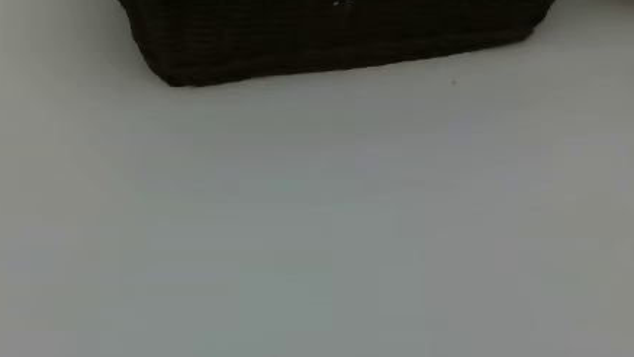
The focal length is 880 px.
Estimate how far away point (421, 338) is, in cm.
42.6
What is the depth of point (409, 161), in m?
0.496
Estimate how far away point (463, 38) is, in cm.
53.5
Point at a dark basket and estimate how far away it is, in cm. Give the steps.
Position in the image: (343, 16)
Edge pixels: (129, 23), (538, 23)
Size in pixels = 538 - 129 = 409 px
Actual size ≈ 24.7 cm
Distance = focal length * actual size / size in pixels = 880 * 24.7 / 409 = 53.1 cm
